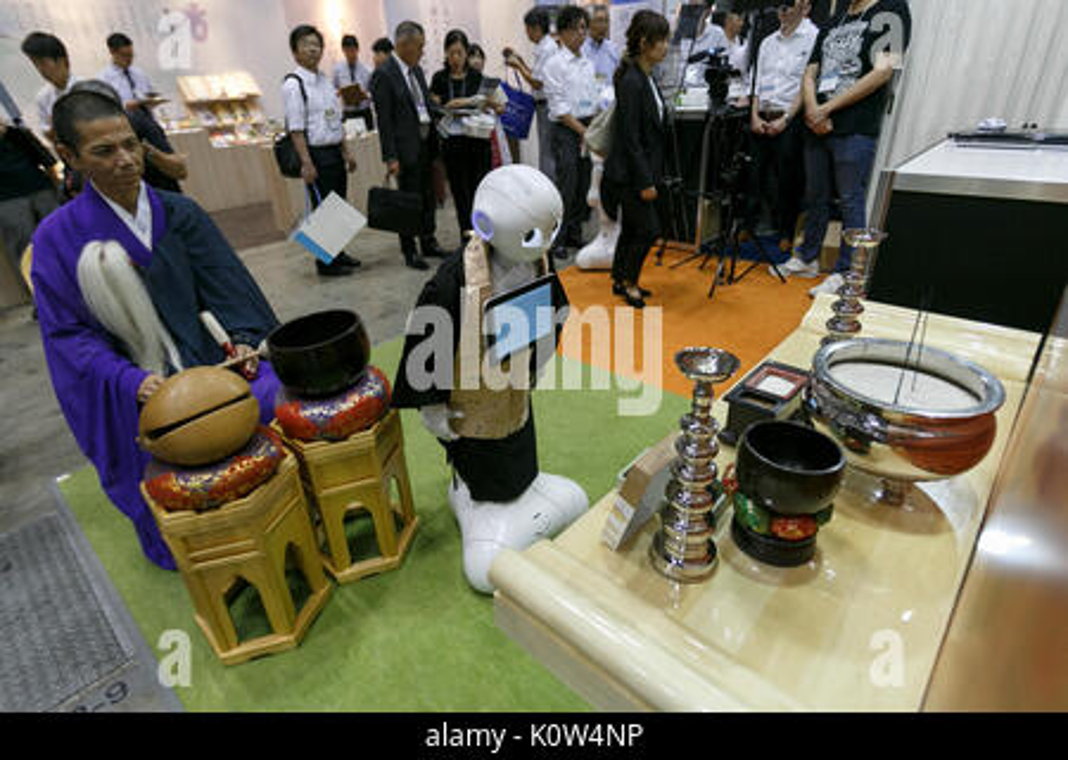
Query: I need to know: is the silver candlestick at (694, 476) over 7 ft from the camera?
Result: nope
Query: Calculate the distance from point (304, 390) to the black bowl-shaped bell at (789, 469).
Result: 4.4 ft
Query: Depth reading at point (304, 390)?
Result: 6.3 ft
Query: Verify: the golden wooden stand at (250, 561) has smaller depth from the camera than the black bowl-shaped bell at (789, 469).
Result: nope
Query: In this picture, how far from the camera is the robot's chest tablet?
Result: 5.3 ft
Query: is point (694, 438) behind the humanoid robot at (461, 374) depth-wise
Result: nope
